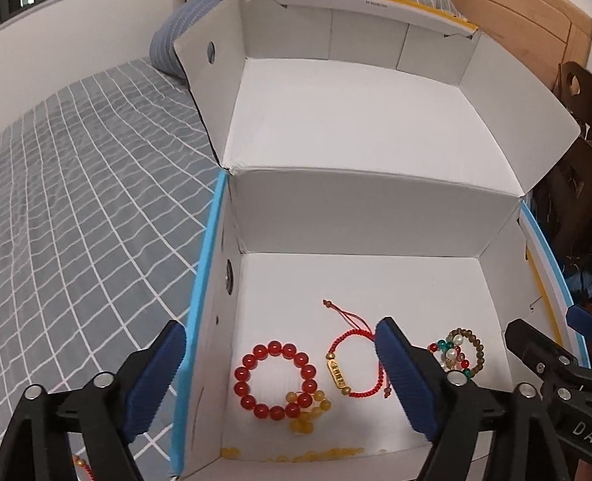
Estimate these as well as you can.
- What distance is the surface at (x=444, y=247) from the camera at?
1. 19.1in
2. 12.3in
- 2
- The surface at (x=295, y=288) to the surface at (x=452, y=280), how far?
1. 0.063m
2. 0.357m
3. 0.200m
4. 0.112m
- 3
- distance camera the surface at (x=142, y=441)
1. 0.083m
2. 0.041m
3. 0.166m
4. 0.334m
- 3
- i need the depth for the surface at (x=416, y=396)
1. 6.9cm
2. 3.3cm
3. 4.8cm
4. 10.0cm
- 1
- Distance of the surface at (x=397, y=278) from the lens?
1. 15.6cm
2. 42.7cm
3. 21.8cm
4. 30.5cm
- 4
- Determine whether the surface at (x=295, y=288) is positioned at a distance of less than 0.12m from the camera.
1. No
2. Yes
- 1
